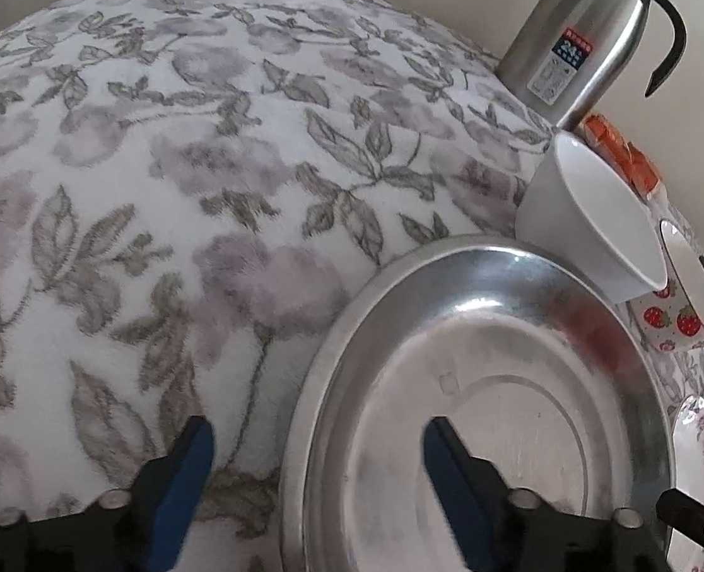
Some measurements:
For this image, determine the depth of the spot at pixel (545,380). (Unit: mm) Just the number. 191
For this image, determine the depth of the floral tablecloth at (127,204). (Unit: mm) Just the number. 160
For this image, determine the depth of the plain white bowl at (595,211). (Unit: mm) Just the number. 253
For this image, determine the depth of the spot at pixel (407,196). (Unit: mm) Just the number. 222
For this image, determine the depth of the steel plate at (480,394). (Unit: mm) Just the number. 173
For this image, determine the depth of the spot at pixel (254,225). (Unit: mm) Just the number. 177
